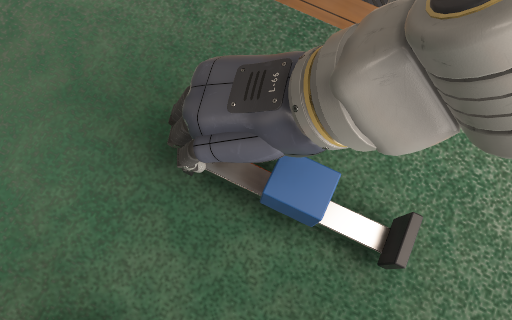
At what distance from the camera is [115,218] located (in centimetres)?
43.6

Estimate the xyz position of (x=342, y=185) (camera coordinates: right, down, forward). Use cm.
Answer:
(10.1, 3.0, 45.9)

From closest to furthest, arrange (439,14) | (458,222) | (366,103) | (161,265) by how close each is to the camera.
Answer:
(439,14) → (366,103) → (161,265) → (458,222)

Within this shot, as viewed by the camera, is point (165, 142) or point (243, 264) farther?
point (165, 142)

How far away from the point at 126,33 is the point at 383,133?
0.416 m

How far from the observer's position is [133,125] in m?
0.468

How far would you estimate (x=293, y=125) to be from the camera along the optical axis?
0.728 ft

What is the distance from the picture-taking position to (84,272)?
1.374ft

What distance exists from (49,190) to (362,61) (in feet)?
1.300

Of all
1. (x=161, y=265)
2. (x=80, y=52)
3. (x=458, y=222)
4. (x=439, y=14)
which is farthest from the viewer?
(x=80, y=52)

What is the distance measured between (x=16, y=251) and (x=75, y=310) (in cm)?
9.1

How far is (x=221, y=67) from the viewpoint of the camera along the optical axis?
263 mm

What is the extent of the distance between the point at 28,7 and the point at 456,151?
22.32 inches

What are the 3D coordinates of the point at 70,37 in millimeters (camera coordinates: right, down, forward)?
(-234, -154, 498)

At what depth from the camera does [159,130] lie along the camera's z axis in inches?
18.43

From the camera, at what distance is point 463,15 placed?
0.131 metres

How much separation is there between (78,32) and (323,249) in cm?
40.2

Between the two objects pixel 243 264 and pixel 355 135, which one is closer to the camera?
pixel 355 135

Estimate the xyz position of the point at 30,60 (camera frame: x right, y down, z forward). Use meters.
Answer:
(-0.278, -0.123, 0.486)

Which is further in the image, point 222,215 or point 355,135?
point 222,215

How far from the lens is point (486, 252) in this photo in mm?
445

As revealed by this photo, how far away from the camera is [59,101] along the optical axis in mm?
473

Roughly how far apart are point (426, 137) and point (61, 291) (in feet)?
1.286
